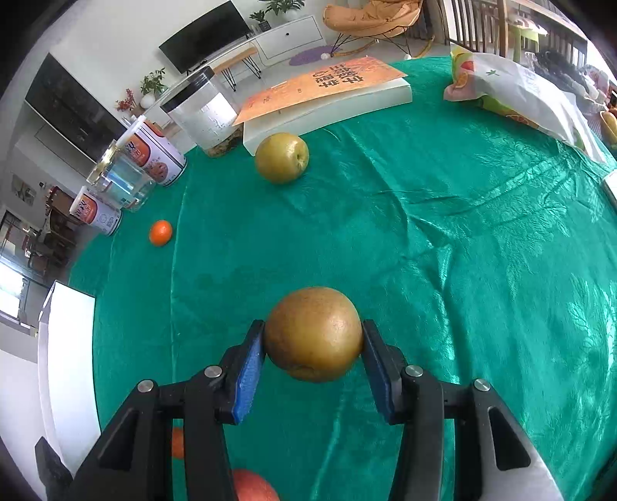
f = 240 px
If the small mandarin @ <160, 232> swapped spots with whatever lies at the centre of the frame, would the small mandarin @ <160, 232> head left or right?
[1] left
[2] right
[2] right
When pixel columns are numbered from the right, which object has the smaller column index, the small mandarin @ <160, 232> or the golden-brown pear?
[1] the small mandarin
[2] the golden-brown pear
[2] the golden-brown pear
